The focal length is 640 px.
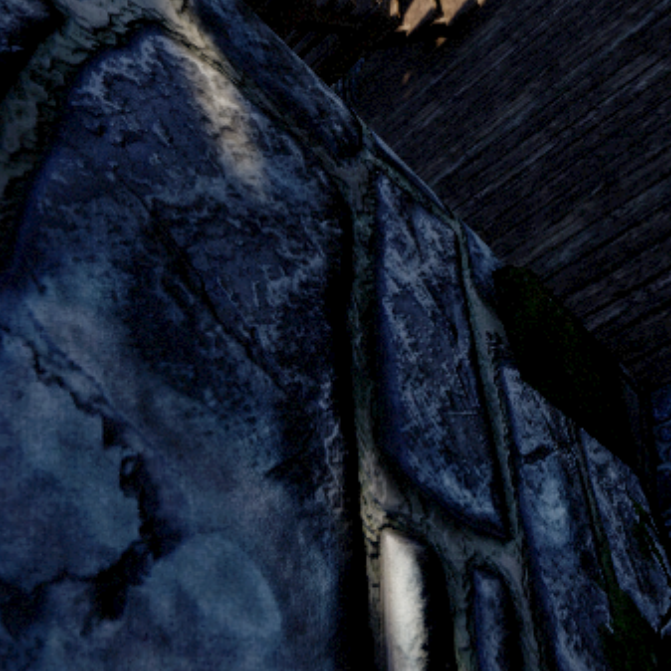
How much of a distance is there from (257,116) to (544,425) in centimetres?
110

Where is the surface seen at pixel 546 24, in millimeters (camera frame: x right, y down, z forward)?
(1634, -2384, 4694)

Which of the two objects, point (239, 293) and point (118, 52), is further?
point (118, 52)

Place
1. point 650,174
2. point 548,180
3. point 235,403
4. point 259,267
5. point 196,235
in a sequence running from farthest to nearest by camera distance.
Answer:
1. point 548,180
2. point 650,174
3. point 259,267
4. point 196,235
5. point 235,403

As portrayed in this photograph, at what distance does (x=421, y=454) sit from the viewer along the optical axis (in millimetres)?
1207

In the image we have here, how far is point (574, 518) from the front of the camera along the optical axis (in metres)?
1.57

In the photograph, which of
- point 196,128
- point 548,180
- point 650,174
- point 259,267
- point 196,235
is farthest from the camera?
point 548,180

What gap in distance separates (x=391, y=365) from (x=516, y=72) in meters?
4.12

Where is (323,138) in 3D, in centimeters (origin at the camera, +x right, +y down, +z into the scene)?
(-2, -50, 162)

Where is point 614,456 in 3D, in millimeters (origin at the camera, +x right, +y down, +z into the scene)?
(955, 413, 2062)

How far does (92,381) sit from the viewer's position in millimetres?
786

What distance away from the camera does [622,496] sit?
192 cm

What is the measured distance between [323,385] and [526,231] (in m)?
2.81

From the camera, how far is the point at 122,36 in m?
1.20

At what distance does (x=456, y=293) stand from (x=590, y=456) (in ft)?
2.23

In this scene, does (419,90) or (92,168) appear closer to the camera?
(92,168)

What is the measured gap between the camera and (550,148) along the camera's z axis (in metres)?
3.83

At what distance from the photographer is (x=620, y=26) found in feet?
13.0

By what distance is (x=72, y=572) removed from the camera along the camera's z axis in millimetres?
660

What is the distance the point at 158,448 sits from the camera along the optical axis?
0.80m

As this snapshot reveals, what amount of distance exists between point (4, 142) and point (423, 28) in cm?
571

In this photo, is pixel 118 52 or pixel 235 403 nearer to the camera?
pixel 235 403

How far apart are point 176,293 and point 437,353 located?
704 millimetres
